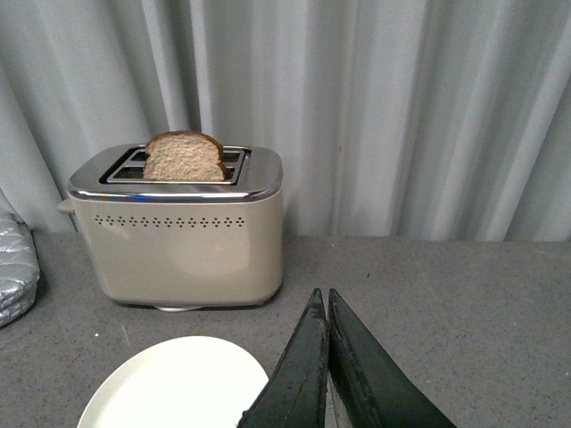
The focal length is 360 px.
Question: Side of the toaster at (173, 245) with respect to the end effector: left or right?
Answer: left

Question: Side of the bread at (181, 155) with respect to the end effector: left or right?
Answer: left

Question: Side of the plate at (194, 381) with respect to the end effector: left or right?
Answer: left

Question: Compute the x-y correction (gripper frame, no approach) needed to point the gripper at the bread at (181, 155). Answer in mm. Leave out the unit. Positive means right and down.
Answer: -133, 77

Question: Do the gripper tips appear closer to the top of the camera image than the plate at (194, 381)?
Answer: yes

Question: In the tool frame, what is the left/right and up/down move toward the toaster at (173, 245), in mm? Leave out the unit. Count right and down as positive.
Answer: -141, 166

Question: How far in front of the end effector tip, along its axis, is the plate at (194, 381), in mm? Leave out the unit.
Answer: 171

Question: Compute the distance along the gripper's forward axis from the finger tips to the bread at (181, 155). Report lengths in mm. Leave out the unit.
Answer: 326

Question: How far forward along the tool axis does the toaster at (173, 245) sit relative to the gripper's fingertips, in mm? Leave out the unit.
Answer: 268

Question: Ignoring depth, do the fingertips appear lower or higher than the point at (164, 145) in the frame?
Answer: lower

